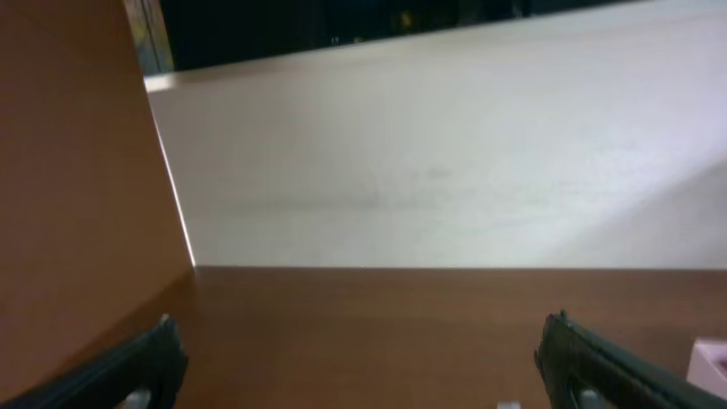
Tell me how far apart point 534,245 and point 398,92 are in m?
0.336

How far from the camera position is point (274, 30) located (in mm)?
649

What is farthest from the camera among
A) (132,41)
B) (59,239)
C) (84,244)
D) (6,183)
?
(132,41)

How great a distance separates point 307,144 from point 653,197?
55.0cm

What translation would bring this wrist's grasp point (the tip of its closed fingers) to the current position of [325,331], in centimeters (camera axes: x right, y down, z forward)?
(-5.5, 14.5, 42.7)

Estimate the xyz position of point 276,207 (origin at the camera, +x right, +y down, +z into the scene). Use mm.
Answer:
(-168, 4, 701)

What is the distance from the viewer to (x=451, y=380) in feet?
1.342

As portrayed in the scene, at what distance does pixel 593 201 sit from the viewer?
0.566 metres

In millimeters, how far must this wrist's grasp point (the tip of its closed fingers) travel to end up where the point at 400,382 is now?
362

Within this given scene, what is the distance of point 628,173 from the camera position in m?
0.542

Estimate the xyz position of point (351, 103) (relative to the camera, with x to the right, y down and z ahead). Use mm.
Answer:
(-22, -167, 607)

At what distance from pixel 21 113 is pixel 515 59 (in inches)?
26.94

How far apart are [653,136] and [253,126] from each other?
0.628 meters

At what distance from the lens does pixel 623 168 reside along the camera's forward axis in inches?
21.32

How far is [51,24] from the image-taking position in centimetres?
53.3

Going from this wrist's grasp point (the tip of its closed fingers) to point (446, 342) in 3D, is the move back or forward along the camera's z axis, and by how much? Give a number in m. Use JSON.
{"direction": "forward", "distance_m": 0.374}

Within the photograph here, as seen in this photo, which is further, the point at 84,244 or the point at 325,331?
the point at 84,244

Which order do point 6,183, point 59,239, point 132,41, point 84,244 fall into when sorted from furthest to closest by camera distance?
1. point 132,41
2. point 84,244
3. point 59,239
4. point 6,183

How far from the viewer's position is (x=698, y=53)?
1.570ft

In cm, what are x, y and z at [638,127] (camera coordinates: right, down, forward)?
(39.1, -11.0, 52.0)

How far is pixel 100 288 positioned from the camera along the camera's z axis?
0.584 m

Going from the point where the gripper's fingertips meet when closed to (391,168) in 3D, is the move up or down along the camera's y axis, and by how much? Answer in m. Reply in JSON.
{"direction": "up", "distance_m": 0.096}

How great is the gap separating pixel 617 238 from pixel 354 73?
48.9 cm

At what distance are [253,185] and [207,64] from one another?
0.259 meters

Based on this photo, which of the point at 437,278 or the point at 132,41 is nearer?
the point at 437,278

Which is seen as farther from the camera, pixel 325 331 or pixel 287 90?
pixel 287 90

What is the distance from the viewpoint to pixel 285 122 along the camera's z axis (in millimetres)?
643
